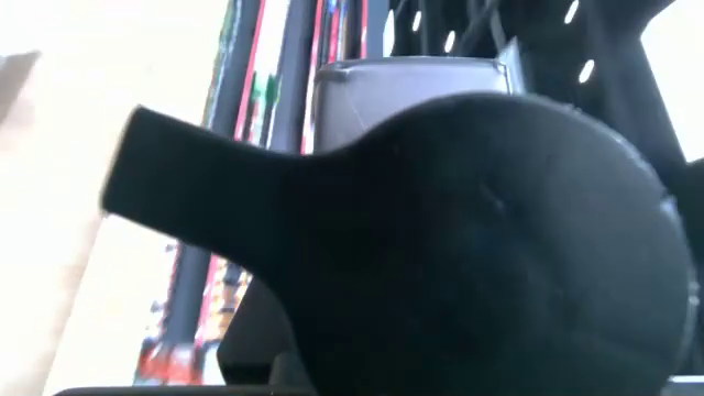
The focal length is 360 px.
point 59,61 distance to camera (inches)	24.6
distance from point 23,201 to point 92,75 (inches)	9.8
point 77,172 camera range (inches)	22.2
